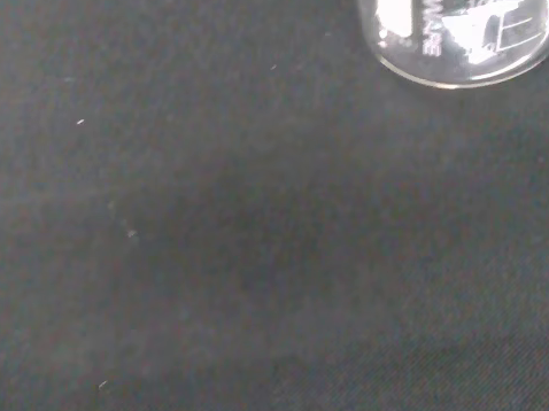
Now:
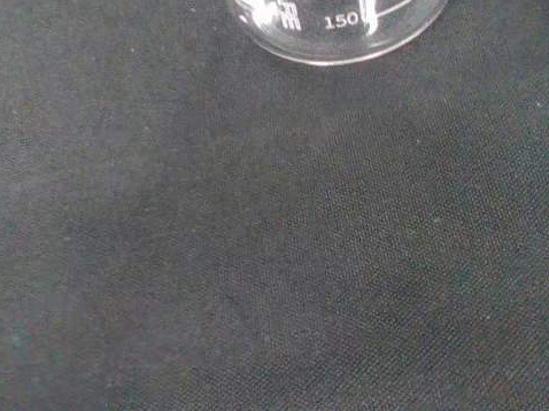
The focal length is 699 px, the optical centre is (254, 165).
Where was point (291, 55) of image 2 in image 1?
[420, 78]
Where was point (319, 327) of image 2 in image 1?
[457, 315]
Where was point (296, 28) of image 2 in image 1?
[436, 54]
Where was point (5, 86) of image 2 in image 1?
[159, 95]
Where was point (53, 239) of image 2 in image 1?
[212, 229]
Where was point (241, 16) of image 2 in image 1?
[381, 42]
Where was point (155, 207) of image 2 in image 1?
[302, 205]
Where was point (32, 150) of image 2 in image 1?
[188, 152]
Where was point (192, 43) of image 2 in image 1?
[327, 63]
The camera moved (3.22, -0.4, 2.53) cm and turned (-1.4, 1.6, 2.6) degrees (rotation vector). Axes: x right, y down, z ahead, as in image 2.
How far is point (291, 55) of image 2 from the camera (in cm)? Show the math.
Match in image 1: (420, 78)
Lens distortion: small
Without the rotation = (420, 78) rotated by (1.4, -1.6, -2.6) degrees = (396, 54)
Disparity in x = 396 - 291 = 105 px
Pixels from centre = 396 - 254 = 142 px
Depth = (focal length × move right - pixels from centre × move ahead) / disparity = (699 × 3.22 - 142 × 2.53) / 105 = (2250.78 - 359.26) / 105 = 1891.52 / 105 = 18.0 cm
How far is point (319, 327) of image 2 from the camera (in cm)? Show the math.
Match in image 1: (457, 315)
Lens distortion: small
Without the rotation = (457, 315) rotated by (1.4, -1.6, -2.6) degrees = (441, 287)
Disparity in x = 441 - 319 = 122 px
Pixels from centre = 441 - 254 = 187 px
Depth = (focal length × move right - pixels from centre × move ahead) / disparity = (699 × 3.22 - 187 × 2.53) / 122 = (2250.78 - 473.11) / 122 = 1777.67 / 122 = 14.6 cm
